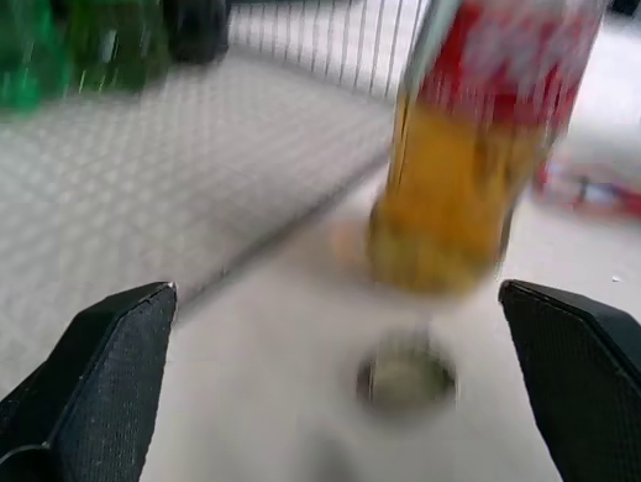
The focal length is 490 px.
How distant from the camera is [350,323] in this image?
0.574 ft

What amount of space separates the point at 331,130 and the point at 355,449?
199mm

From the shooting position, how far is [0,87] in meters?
0.252

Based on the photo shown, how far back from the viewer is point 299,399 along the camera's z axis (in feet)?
0.483

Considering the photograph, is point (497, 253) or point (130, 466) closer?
point (130, 466)

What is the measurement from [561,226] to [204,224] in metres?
0.168

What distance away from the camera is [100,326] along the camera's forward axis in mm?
71

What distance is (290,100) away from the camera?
321 millimetres

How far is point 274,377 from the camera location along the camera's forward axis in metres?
0.152

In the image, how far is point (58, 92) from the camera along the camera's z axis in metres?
0.273

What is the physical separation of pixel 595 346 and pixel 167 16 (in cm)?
32.3

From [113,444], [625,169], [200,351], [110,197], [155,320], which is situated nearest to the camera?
[113,444]

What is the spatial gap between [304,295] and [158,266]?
0.057m

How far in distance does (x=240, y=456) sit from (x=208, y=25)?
28.7 centimetres

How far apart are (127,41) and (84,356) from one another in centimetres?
26.2

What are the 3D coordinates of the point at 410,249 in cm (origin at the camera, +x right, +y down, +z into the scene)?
(3.5, 0.3, 19.3)

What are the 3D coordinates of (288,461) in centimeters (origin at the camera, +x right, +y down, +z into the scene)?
(-0.9, 6.1, 13.1)

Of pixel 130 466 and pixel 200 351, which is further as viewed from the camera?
pixel 200 351

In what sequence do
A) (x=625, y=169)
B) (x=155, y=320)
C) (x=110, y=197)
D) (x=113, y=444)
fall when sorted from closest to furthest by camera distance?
(x=113, y=444) < (x=155, y=320) < (x=110, y=197) < (x=625, y=169)

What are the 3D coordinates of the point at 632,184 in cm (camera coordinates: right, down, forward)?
(17.3, -3.1, 27.9)

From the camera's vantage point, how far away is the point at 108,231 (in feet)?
0.643

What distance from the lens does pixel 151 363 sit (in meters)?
0.084

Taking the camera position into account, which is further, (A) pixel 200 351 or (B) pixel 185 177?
(B) pixel 185 177
